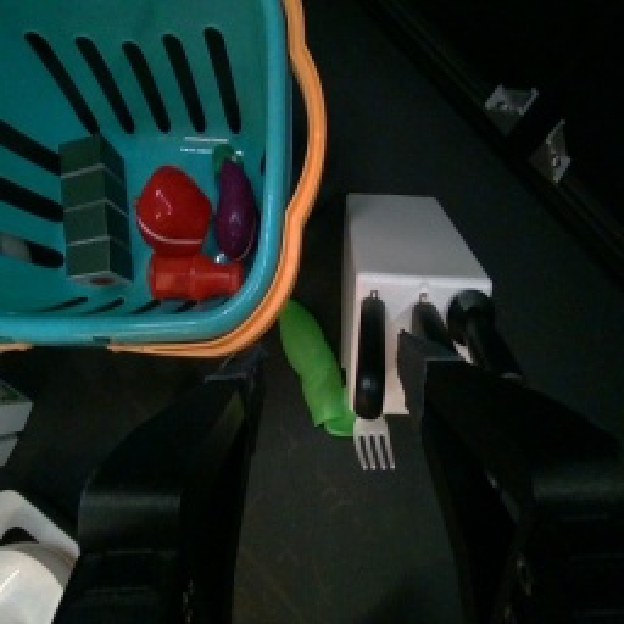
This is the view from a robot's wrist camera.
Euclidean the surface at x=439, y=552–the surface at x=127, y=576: 284 mm
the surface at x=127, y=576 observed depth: 68 mm
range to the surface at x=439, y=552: 296 mm
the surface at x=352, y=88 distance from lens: 342 mm
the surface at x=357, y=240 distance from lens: 225 mm
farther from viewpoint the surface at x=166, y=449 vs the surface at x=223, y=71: the surface at x=223, y=71
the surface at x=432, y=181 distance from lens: 328 mm
